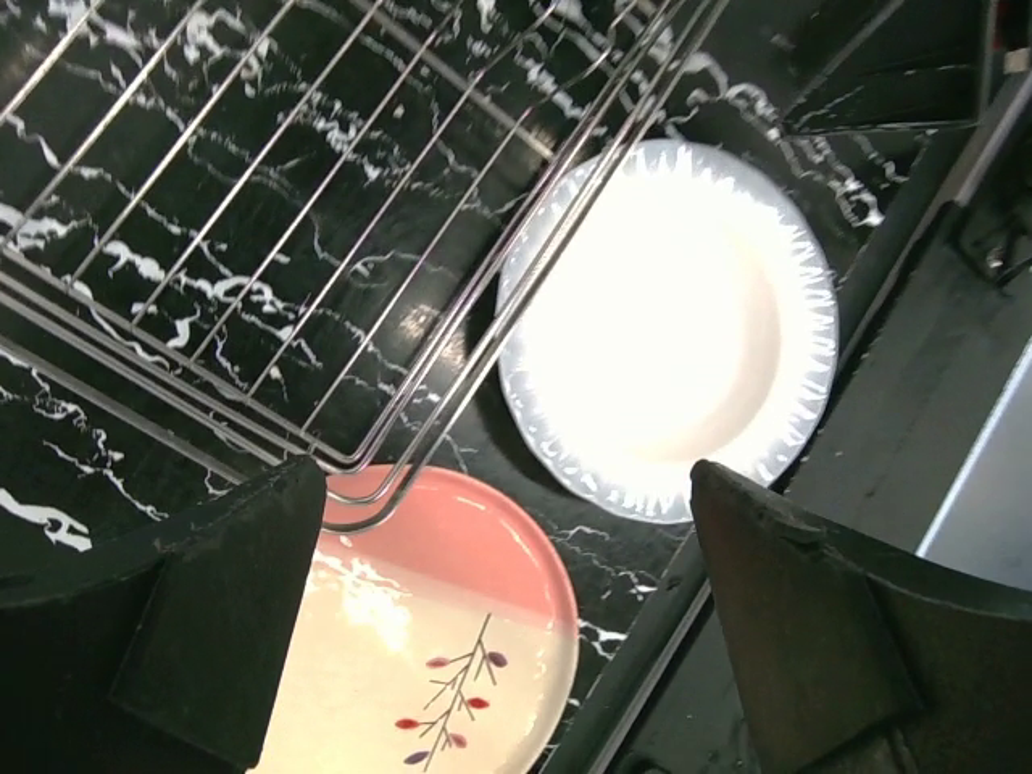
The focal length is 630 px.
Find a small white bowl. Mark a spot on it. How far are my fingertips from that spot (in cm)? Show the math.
Where the fingertips would meet: pixel (510, 474), depth ≈ 14.9 cm
Small white bowl: pixel (674, 342), depth ≈ 37.1 cm
Forward = object depth - fingertip depth = 37.1 - 14.9 = 22.2 cm
Right of the fingertips ≈ 9.4 cm
Down from the fingertips ≈ -4.9 cm
Distance = √(forward² + right² + down²) = √(22.2² + 9.4² + (-4.9)²) = 24.6 cm
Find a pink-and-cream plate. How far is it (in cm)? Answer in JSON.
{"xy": [431, 661], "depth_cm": 34.5}
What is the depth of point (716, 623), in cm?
40.2
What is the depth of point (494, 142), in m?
0.355
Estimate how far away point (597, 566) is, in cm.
37.9
